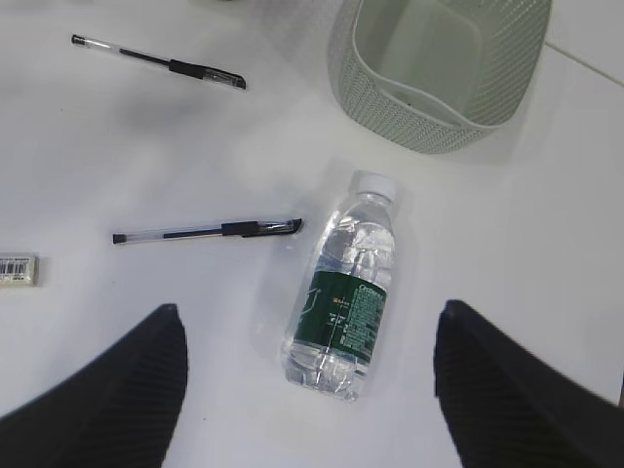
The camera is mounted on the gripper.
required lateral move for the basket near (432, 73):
right
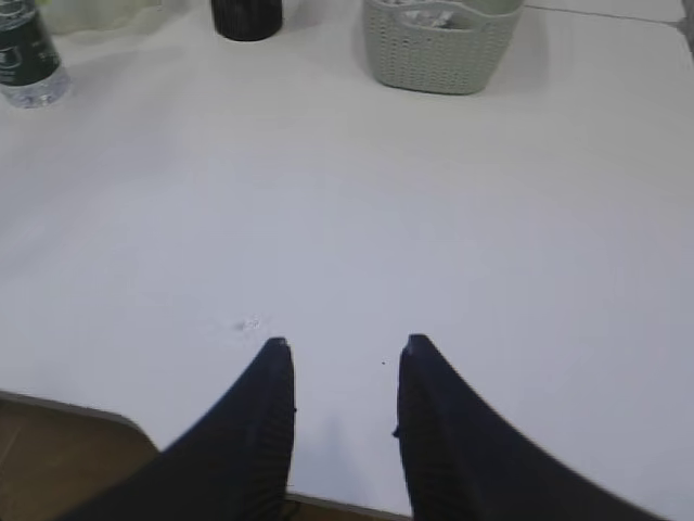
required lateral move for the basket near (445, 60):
right
